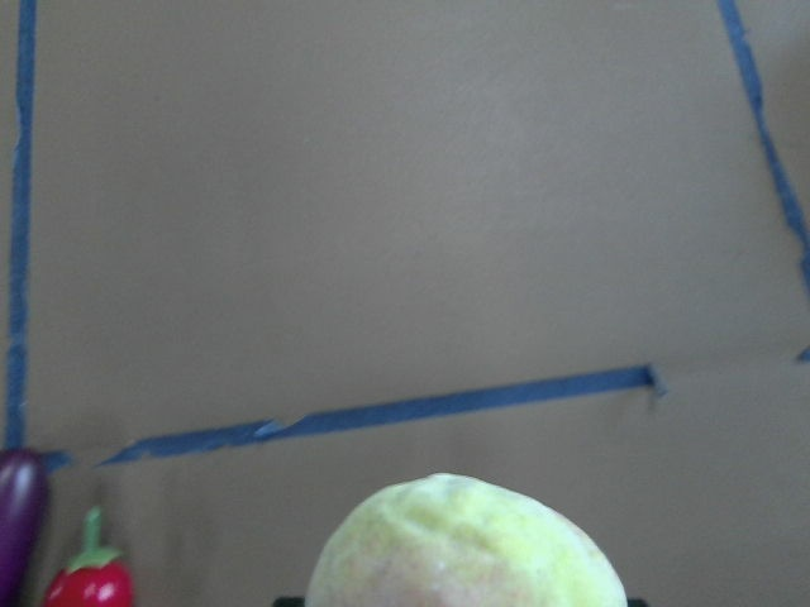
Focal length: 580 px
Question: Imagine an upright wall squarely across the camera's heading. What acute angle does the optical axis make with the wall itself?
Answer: 14°

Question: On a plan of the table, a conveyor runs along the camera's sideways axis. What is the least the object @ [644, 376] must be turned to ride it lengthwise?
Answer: 7°

